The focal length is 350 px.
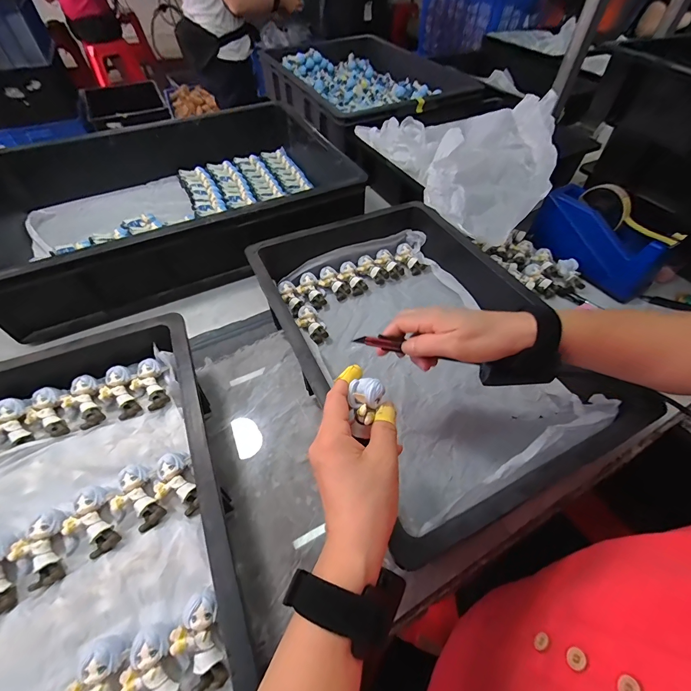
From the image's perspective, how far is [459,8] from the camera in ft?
5.85

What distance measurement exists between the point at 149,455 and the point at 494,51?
4.166ft

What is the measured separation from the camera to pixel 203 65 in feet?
4.55

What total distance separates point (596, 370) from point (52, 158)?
99.0 cm

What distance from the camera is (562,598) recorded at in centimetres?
24.9

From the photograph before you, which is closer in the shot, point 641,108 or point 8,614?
point 8,614

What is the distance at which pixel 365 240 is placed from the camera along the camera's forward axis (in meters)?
0.61

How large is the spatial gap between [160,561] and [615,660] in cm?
34.4

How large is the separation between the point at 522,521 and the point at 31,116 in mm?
2606

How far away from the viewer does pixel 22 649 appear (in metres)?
0.28

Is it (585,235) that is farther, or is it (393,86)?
(393,86)

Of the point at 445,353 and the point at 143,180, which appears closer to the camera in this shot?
the point at 445,353

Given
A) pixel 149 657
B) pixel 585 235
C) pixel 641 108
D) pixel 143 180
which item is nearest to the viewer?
pixel 149 657

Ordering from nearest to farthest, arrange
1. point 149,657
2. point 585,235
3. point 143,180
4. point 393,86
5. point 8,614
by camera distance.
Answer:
point 149,657, point 8,614, point 585,235, point 143,180, point 393,86

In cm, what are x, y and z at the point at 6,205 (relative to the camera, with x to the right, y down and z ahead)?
(-62.1, -25.6, 63.4)

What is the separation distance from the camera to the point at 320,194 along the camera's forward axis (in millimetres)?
574

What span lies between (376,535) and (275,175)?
0.77 m

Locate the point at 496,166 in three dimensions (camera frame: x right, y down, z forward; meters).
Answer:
(0.264, -0.314, 0.605)

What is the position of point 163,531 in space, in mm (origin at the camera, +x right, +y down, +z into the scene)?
(-172, 176, 327)

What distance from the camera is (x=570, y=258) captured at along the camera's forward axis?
0.57 m

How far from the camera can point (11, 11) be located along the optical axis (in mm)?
1437

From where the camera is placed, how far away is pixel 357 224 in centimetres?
59.5

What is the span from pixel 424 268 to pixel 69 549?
584 mm
